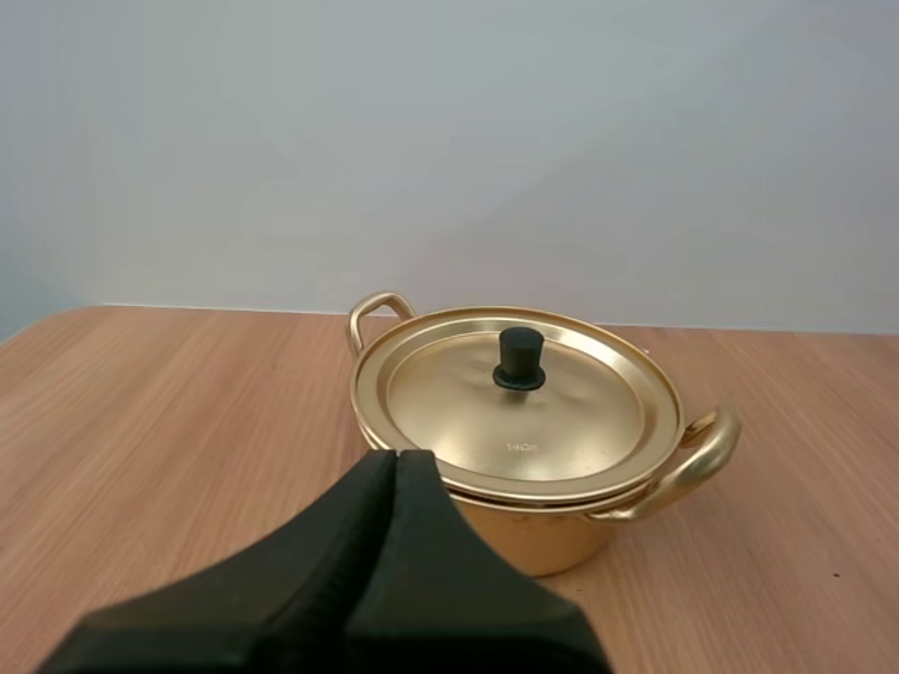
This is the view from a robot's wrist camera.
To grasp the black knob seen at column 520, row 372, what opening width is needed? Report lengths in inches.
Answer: 0.8 inches
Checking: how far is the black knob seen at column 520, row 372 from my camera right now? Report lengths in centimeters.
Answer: 27.1 centimeters
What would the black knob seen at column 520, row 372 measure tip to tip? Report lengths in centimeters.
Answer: 3.1 centimeters
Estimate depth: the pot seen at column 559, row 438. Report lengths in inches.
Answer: 9.6 inches
